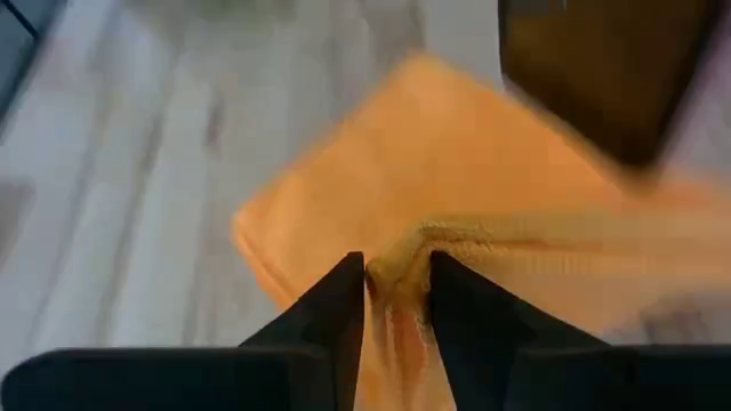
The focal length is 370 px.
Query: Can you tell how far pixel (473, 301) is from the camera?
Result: 2.9 in
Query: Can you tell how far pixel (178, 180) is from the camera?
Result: 9.1 in
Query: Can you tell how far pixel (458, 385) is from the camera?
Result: 3.2 in
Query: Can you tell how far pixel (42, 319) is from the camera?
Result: 8.1 in
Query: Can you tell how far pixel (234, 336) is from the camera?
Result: 7.1 in
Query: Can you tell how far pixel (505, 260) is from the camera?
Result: 5.2 in
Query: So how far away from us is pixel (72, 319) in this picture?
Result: 8.0 in
